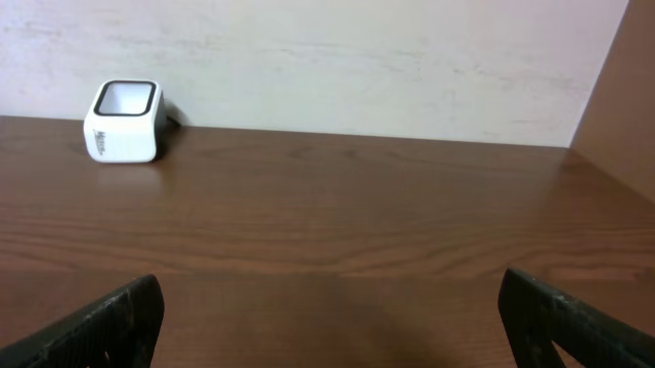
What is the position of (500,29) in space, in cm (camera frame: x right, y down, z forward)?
(29.3, -25.5, 54.7)

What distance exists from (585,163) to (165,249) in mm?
698

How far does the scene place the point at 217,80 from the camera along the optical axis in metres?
0.562

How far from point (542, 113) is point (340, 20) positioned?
1.386 ft

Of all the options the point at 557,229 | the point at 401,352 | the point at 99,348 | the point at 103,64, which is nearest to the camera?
the point at 99,348

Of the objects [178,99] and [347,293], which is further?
[178,99]

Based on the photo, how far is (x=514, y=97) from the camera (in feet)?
1.990

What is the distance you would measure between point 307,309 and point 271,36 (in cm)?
43.0

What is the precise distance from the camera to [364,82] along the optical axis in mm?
578

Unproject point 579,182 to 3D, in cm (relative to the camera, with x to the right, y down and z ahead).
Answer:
(41.4, 0.0, 53.3)

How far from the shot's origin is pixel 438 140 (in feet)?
2.080

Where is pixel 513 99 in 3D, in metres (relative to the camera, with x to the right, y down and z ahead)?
(0.349, -0.153, 0.609)

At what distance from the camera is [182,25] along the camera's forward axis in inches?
20.35

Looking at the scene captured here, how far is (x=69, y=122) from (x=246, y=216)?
0.428 meters

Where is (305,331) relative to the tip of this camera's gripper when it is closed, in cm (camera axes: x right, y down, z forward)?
(-1.5, 8.5, 17.1)

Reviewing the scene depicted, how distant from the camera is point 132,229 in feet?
1.163

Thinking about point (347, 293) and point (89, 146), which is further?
point (89, 146)

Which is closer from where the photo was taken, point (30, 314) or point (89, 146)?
point (30, 314)

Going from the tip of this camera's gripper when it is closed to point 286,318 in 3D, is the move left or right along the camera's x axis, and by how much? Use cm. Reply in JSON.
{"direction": "left", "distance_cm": 3.2}

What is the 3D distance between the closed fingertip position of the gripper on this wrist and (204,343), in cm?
20.1

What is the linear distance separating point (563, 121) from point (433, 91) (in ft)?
0.901

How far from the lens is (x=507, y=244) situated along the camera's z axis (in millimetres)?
381

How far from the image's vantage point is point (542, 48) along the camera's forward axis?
0.566 m

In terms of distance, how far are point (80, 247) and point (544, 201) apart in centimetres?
57.6

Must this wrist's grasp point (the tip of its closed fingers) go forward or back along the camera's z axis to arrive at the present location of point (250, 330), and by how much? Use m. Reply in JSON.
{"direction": "forward", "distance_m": 0.168}

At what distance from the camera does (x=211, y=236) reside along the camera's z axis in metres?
0.355

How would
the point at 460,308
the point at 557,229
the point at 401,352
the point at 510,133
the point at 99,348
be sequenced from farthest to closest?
1. the point at 510,133
2. the point at 557,229
3. the point at 460,308
4. the point at 401,352
5. the point at 99,348
